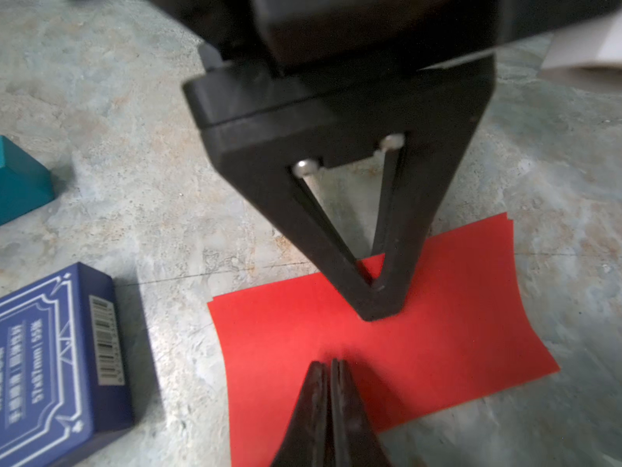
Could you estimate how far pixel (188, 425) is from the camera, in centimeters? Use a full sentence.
Measured from the camera, pixel (188, 425) is 10 cm away.
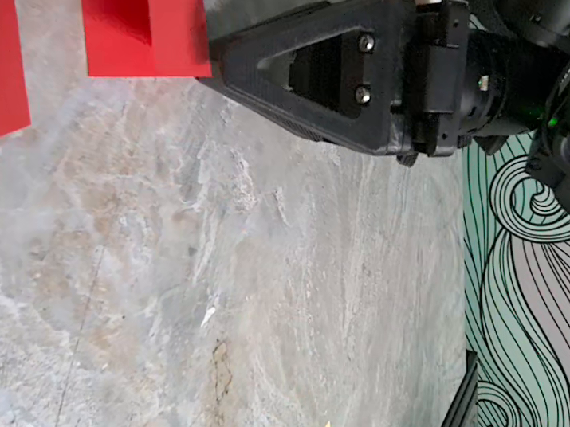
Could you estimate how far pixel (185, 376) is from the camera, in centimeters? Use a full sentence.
Measured from the camera, pixel (185, 376) is 25 cm away.
